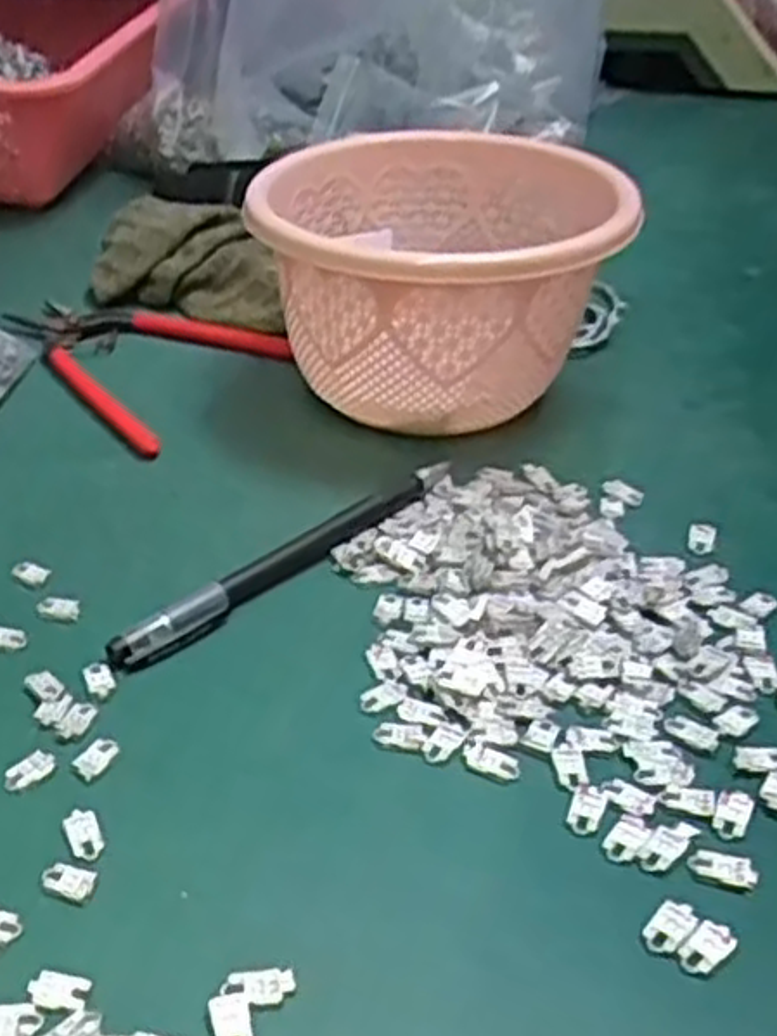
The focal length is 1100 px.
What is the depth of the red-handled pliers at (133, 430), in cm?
51.2
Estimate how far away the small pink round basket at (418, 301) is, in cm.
45.7
